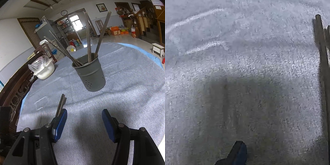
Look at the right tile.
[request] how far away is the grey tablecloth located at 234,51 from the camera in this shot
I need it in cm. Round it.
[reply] Roughly 17 cm.
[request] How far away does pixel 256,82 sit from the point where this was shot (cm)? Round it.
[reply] Approximately 15 cm.
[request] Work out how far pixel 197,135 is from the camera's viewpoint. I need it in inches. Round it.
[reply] Roughly 5 in.
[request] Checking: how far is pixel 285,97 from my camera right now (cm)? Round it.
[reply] 14 cm, roughly.
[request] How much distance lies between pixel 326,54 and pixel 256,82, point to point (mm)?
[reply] It comes to 78 mm.
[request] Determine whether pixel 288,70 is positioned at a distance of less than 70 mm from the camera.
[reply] no
